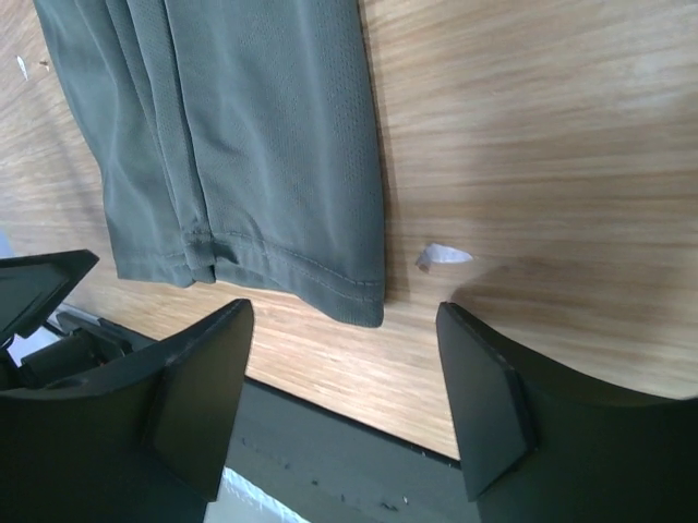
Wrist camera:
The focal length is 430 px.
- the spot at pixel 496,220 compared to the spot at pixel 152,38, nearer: The spot at pixel 496,220.
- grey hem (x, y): 300,277
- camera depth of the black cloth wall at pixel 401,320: No black cloth wall in view.
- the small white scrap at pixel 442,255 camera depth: 0.143 metres.
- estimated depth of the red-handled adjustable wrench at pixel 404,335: No red-handled adjustable wrench in view.
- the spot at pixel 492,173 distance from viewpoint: 0.121 metres.
